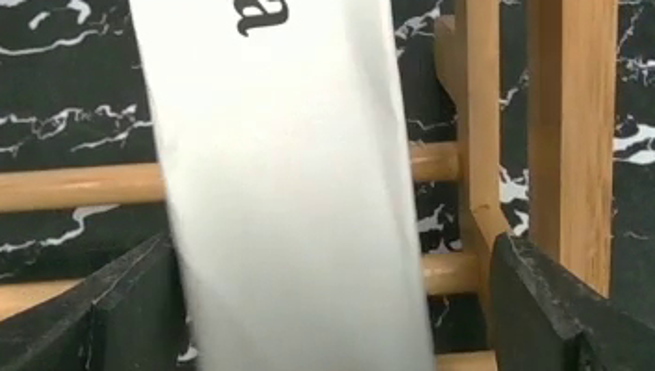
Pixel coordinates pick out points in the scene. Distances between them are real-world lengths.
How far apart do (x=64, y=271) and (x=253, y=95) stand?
0.232 meters

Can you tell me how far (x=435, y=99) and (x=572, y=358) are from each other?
28.5cm

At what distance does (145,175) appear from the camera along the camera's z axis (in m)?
0.307

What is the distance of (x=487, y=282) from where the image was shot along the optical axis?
0.903ft

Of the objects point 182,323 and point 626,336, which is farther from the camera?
point 182,323

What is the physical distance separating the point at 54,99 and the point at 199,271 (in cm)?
26.4

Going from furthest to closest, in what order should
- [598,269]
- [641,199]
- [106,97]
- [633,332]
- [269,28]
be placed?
[106,97]
[641,199]
[598,269]
[269,28]
[633,332]

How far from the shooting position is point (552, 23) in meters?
0.158

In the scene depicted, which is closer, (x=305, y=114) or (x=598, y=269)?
(x=305, y=114)

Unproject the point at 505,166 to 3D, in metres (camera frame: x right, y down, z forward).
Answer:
(0.079, -0.009, 0.351)

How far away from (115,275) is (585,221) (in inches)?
3.80

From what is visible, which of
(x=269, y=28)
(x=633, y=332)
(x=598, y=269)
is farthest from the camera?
(x=598, y=269)

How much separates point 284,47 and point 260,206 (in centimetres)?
2.7

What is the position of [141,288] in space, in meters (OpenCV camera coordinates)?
(-0.028, 0.015, 0.123)

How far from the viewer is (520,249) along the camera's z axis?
130 millimetres

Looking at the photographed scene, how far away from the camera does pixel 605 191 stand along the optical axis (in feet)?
0.539

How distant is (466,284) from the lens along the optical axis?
0.284 metres

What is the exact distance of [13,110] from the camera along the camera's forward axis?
37.5 centimetres

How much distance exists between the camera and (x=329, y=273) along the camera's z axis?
0.140m

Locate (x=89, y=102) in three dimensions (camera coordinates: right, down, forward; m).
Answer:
(-0.108, -0.038, 0.375)

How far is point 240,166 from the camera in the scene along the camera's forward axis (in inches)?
5.37

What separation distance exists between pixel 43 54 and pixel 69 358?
1.055 feet

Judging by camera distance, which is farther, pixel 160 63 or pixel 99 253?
pixel 99 253
